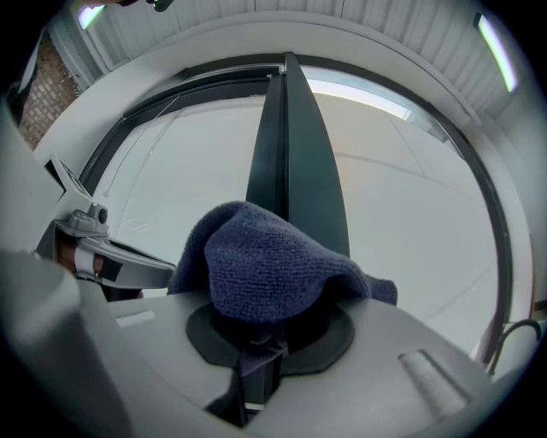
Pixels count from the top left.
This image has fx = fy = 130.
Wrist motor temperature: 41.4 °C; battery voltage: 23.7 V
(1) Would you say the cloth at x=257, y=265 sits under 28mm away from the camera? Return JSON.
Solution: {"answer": false}
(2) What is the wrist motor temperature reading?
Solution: The wrist motor temperature is 41.4 °C.
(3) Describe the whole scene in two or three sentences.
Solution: A fisheye view shows a dark blue cloth bunched up at the gripper, in front of a dark vertical pillar between two large panes that look like windows. The panes have pale surrounds with black trim, and a white ribbed ceiling or wall with bright strip lights is visible above. Grey and white parts of the gripper fill the lower part of the view, and a bit of brickwork shows at the upper left.
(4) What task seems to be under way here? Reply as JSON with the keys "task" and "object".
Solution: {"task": "wiping a surface, possibly a vehicle's window or pillar", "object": "dark blue cloth"}
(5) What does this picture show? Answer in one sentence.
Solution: It shows a dark blue cloth at a gripper, held up near a dark pillar between two large window-like panes.
